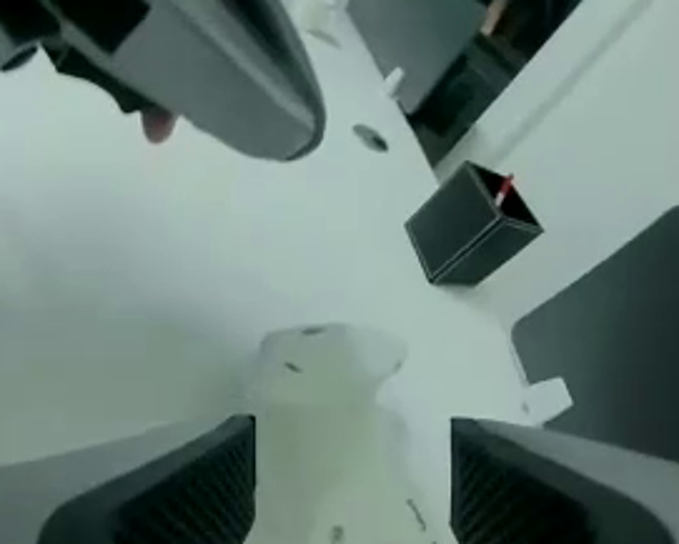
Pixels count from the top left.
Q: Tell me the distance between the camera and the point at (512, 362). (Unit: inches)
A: 15.9
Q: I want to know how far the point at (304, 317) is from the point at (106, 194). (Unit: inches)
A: 7.7
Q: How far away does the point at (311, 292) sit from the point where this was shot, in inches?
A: 13.1
